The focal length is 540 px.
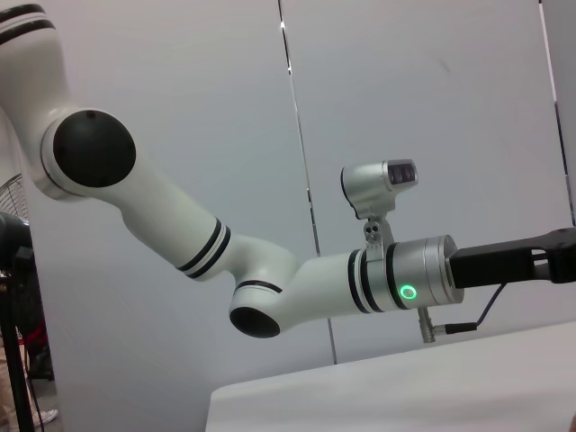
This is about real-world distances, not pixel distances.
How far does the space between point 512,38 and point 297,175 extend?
1.324 feet

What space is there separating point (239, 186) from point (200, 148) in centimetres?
8.6

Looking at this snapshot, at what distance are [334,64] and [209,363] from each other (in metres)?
0.51

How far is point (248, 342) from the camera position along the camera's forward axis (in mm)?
876

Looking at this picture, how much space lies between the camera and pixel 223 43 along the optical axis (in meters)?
0.84

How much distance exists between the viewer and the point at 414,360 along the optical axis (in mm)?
847

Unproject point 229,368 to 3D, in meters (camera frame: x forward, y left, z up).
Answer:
(0.876, 0.103, -0.242)

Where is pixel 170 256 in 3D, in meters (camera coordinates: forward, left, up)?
(0.570, 0.129, -0.041)

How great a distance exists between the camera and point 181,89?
0.85 metres

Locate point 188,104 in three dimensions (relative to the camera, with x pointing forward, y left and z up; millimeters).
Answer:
(848, 164, 175)

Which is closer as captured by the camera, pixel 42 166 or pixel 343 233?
pixel 42 166

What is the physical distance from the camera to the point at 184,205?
22.24 inches

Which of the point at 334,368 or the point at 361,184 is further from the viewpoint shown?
the point at 334,368

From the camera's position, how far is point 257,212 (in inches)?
34.01

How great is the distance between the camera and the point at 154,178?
21.24 inches

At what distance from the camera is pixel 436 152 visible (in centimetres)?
87.7

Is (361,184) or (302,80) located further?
(302,80)

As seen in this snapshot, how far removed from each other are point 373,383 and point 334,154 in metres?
0.35

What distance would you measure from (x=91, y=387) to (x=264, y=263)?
439 mm

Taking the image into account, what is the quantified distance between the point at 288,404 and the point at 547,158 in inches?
22.17

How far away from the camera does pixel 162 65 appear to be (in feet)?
2.76
